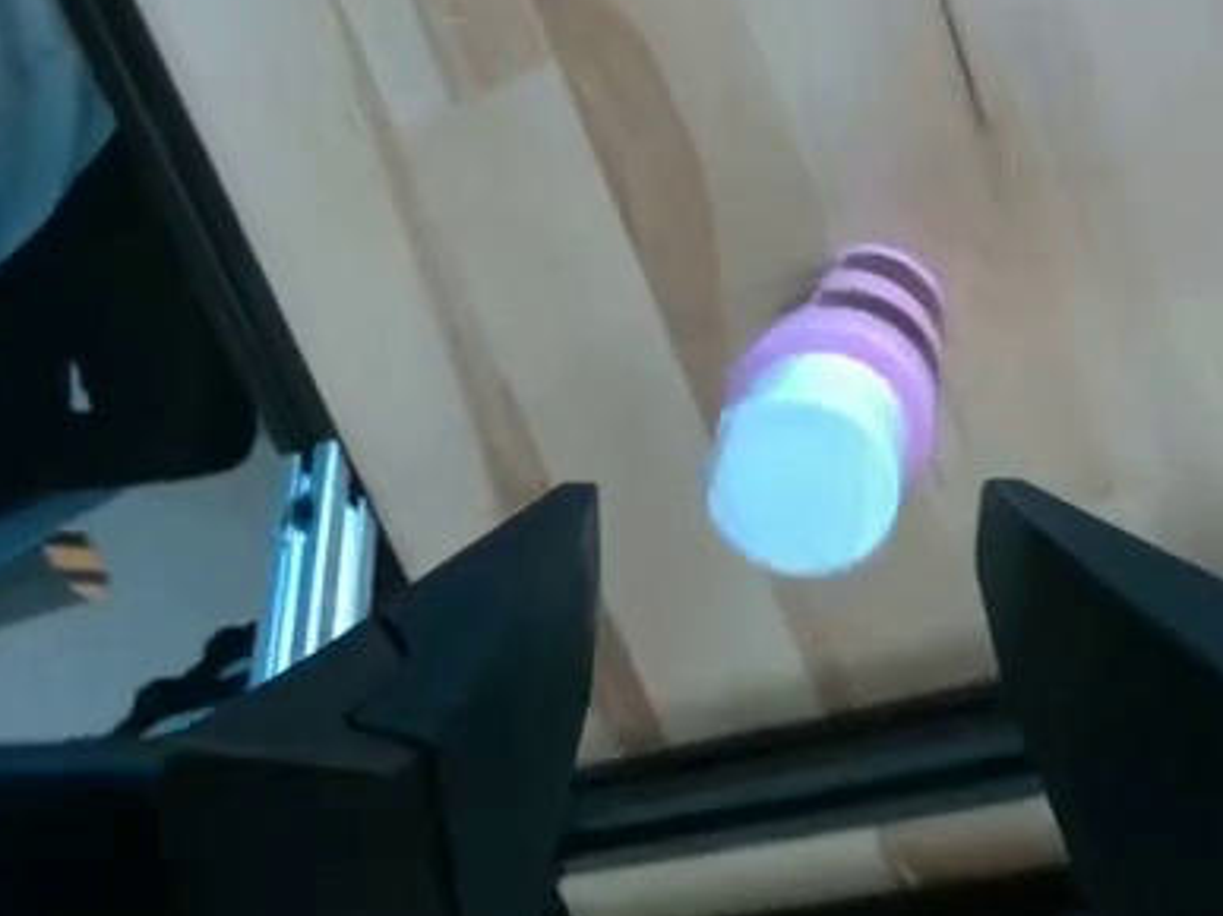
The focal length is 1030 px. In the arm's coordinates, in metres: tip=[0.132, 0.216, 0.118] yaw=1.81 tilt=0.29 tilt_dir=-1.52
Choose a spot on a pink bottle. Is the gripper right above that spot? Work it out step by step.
Pink bottle: at (829, 424)
Where the gripper would land: (860, 429)
Gap right in the image ≈ -0.004 m
Gap up in the image ≈ 0.000 m
Image right, in the arm's axes = (cos(yaw), sin(yaw)) = (cos(1.81), sin(1.81)) = (-0.237, 0.972)
Image up, in the arm's axes = (-sin(yaw), cos(yaw)) = (-0.972, -0.237)
Move = gap right × image right + gap up × image up = -0.004 × (-0.237, 0.972) + 0.000 × (-0.972, -0.237) = (0.001, -0.004) m
Target = tip + move = (0.132, 0.216) + (0.001, -0.004) = (0.133, 0.212) m
Distance to move = √(0.001² + (-0.004)²) = 0.004 m
Lined up (within 0.02 m)? 0.004 < 0.02, so yes
